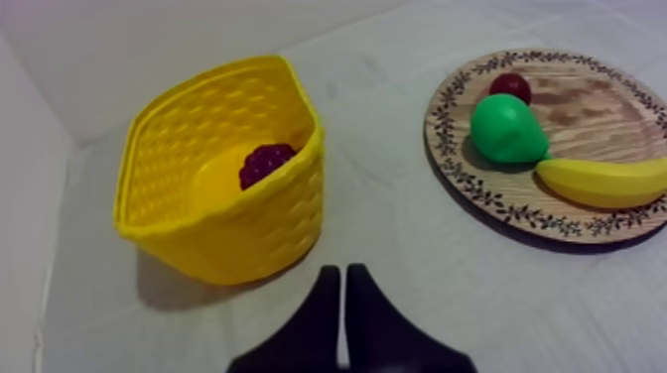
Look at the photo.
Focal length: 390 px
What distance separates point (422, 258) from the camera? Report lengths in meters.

roughly 0.322 m

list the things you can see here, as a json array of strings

["yellow basket", "dark purple berry-like toy", "round wooden plate with a patterned rim", "small dark red round fruit", "green fruit-like toy", "yellow banana", "dark gripper fingers", "pale cloth-like surface"]

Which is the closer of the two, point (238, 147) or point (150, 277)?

point (150, 277)

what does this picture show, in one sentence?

it shows a gripper's view of a yellow basket with a dark berry-like toy in it, next to a round wooden plate of toy-looking fruit on a pale surface.

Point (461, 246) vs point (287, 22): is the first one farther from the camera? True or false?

false

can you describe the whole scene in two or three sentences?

a yellow woven-look basket sits on a pale surface with a dark purple, bumpy berry-like toy inside it. to its right is a round wooden plate with a leafy patterned rim, holding a green fruit-like toy, a small dark red round fruit and a yellow banana. the dark tips of a gripper poke in at the bottom of the picture.

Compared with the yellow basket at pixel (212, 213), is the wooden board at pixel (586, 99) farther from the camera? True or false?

true

